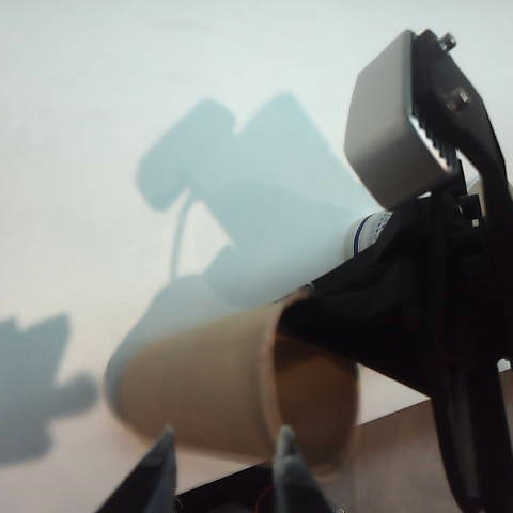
The plain brown kraft paper cup sits 12 cm from the gripper's fingertips.
